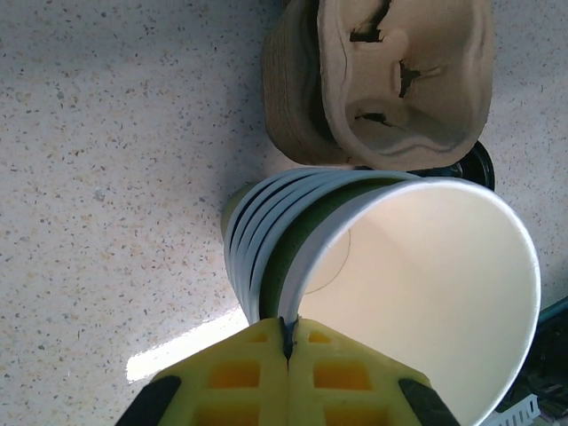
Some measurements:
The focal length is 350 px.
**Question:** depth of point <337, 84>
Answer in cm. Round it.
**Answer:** 16 cm

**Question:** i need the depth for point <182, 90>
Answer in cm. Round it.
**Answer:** 26 cm

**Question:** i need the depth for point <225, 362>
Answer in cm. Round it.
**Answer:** 7 cm

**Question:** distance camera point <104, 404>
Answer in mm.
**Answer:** 264 mm

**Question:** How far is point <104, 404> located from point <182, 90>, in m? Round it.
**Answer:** 0.25 m

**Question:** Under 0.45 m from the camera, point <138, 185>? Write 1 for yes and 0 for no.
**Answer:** 1

